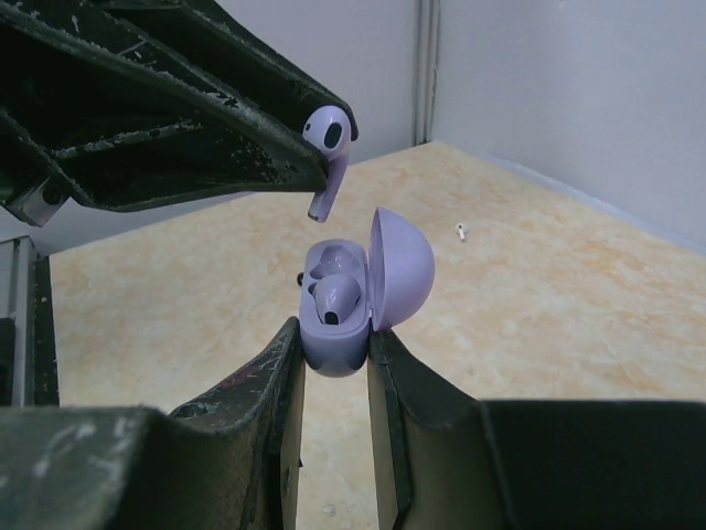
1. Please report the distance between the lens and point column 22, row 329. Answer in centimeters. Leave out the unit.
47.2
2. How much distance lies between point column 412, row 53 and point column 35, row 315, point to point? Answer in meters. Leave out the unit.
0.746
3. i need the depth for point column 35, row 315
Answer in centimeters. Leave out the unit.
50.0
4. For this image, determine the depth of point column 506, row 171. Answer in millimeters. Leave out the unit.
748
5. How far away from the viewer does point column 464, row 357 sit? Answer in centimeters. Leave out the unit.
41.7
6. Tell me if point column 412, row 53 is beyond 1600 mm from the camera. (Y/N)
N
